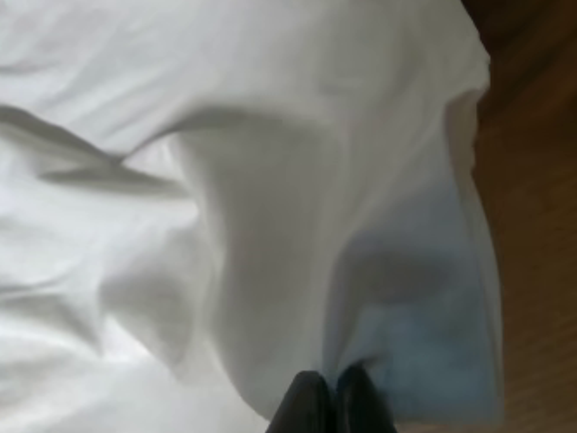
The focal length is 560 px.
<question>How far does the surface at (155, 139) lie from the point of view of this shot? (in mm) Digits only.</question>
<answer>288</answer>
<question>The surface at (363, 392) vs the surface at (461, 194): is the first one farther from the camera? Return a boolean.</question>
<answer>False</answer>
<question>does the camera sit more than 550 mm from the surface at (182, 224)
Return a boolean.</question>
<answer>False</answer>
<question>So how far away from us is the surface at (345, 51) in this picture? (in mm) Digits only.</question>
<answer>263</answer>
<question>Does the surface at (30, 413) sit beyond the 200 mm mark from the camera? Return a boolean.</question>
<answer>True</answer>
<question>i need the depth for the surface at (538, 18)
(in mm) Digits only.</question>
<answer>246</answer>
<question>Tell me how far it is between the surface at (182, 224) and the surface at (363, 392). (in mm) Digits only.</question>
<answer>207</answer>
